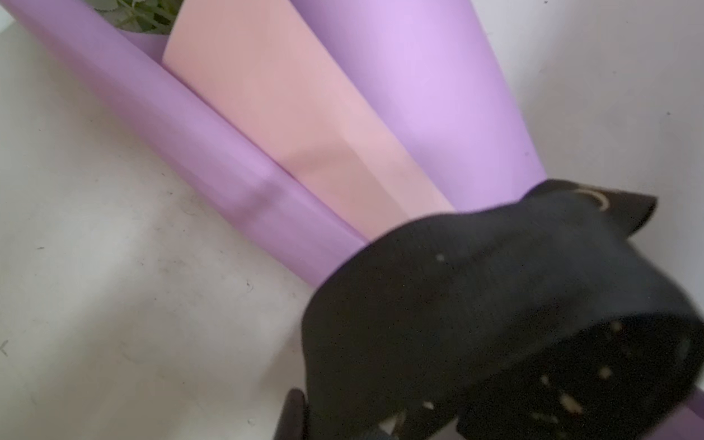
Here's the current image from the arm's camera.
the bouquet @ (389, 36) depth from viewpoint: 3.9in
Distance (the bouquet @ (389, 36), the surface at (193, 396)): 6.1in
the surface at (193, 396) z-depth: 6.3in
